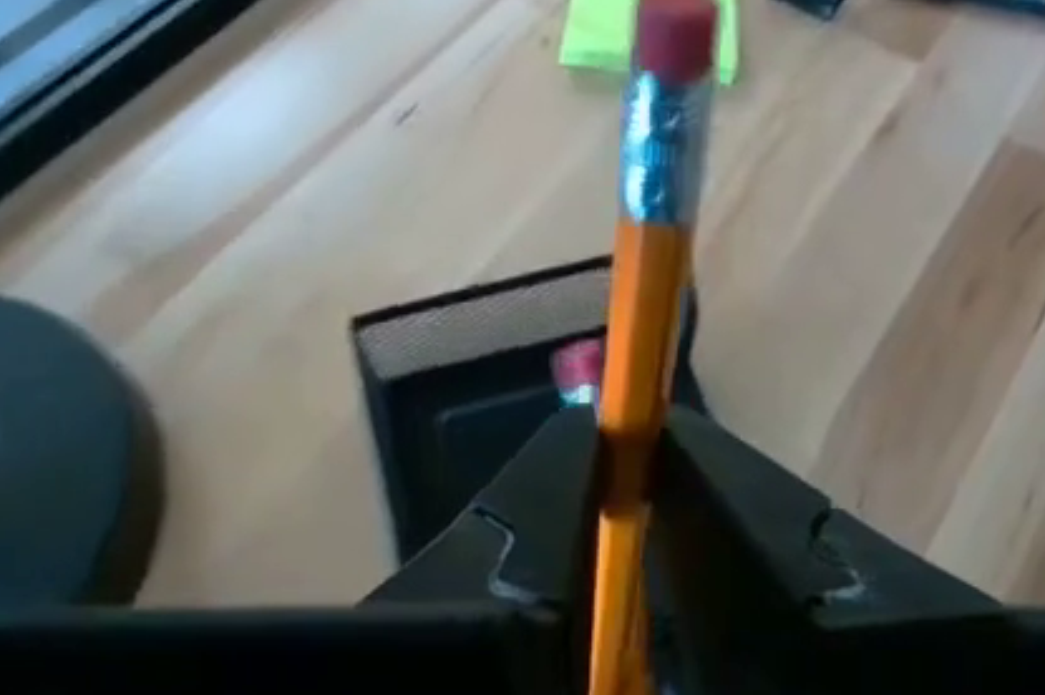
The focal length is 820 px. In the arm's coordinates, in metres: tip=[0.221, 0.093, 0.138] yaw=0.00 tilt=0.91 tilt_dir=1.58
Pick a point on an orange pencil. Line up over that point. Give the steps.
Orange pencil: pixel (640, 273)
Where the gripper would land: (639, 446)
Error right in the image ≈ -0.001 m
Error up in the image ≈ 0.004 m
Image right, in the arm's axes = (cos(yaw), sin(yaw)) = (cos(0.00), sin(0.00)) = (1.000, 0.000)
Image up, in the arm's axes = (-sin(yaw), cos(yaw)) = (0.000, 1.000)
Move = error right × image right + error up × image up = -0.001 × (1.000, 0.000) + 0.004 × (0.000, 1.000) = (-0.001, 0.004) m
Goal = tip + move = (0.221, 0.093) + (-0.001, 0.004) = (0.220, 0.097) m
Length of the move = √((-0.001)² + 0.004²) = 0.004 m
Lined up before the move (within 0.02 m)? 0.004 < 0.02, so yes
